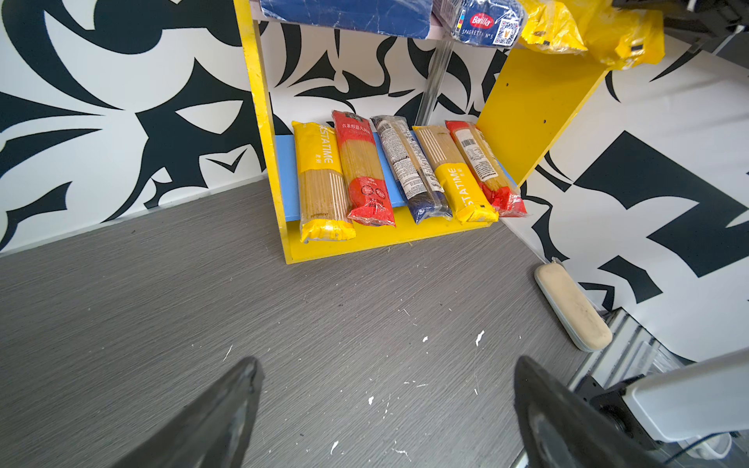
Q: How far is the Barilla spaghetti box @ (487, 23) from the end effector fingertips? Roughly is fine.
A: 29cm
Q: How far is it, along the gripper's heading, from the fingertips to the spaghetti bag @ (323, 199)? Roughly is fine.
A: 33cm
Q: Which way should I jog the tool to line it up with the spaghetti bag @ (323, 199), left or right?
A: left
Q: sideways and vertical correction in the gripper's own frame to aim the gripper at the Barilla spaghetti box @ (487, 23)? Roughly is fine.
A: right: 10cm, up: 14cm
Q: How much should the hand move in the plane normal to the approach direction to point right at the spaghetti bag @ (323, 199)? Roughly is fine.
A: left: 9cm, down: 7cm
